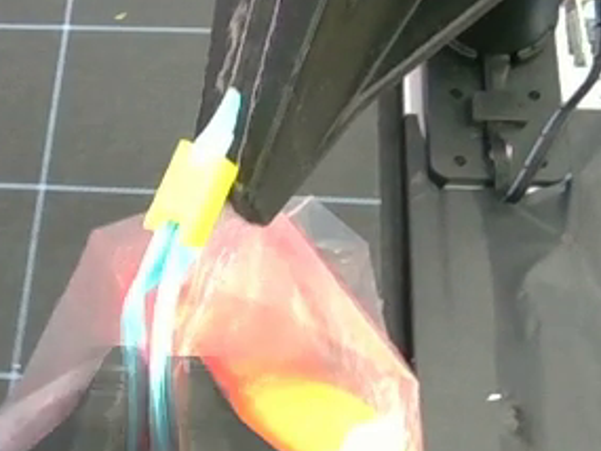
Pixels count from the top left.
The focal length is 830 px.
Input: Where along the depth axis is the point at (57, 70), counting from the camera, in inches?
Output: The camera is 18 in from the point at (57, 70).
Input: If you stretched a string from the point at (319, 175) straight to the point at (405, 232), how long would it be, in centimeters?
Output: Roughly 5 cm.
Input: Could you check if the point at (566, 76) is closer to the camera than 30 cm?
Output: no
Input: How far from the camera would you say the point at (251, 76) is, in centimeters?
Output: Its depth is about 13 cm.
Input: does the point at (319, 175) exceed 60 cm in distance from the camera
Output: no
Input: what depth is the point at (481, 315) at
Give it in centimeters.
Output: That's 42 cm.
